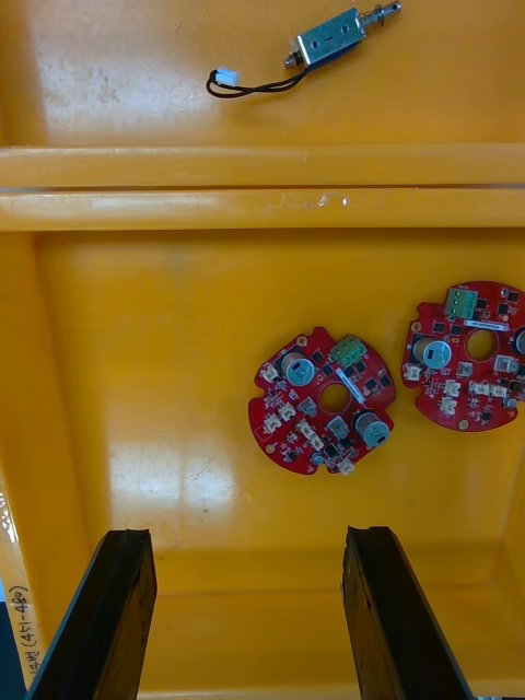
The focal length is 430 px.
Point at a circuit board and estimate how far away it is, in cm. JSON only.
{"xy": [290, 421], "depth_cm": 25.8}
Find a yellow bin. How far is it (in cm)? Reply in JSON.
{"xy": [147, 256], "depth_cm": 23.9}
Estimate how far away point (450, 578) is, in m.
0.32
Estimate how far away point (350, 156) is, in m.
0.17
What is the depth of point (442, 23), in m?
0.21
